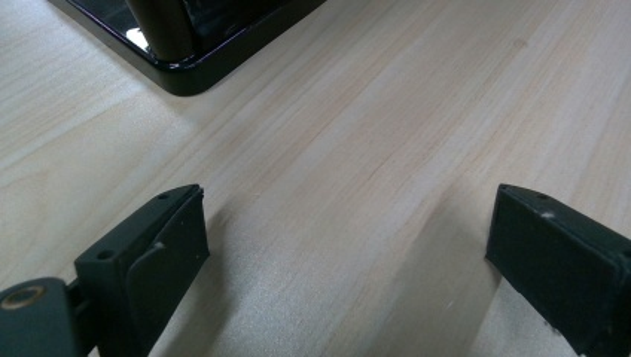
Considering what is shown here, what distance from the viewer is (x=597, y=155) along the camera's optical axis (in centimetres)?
12.0

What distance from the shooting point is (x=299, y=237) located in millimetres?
104

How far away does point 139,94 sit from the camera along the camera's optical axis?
12.9 centimetres

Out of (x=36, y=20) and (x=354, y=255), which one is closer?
(x=354, y=255)

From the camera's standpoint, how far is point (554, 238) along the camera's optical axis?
0.067 m

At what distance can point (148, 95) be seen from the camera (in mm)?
129

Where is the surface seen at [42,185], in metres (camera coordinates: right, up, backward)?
(-0.095, -0.002, -0.111)

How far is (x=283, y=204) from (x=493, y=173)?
7.6 cm

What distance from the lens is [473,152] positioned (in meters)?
0.120

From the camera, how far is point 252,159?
117 mm

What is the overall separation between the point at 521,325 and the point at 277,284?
72 millimetres

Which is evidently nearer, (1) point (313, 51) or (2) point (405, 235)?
(2) point (405, 235)

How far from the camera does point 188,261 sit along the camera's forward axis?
0.079m

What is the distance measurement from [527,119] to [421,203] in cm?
6.0

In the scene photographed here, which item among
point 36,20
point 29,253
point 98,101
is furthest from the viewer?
point 36,20

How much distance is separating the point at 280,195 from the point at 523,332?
0.273 feet

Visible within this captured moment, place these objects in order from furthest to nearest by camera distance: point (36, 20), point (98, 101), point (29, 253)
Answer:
point (36, 20), point (98, 101), point (29, 253)

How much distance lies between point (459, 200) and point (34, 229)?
0.141 meters

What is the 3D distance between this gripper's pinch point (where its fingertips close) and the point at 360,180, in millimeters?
9

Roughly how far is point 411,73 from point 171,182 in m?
0.105

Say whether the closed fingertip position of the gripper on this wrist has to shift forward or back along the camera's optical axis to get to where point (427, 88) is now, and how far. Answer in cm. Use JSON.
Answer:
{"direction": "forward", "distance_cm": 2.0}

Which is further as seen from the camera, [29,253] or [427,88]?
[427,88]

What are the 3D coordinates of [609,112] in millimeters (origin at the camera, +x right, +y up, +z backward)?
(118, 27, -129)

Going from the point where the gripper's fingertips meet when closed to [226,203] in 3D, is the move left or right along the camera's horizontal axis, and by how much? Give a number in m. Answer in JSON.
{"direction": "left", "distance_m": 0.040}

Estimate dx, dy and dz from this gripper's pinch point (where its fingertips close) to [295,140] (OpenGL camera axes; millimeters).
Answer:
(-17, 22, -7)

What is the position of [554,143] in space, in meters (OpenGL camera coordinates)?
(0.091, 0.013, -0.122)

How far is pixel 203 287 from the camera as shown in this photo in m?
0.096
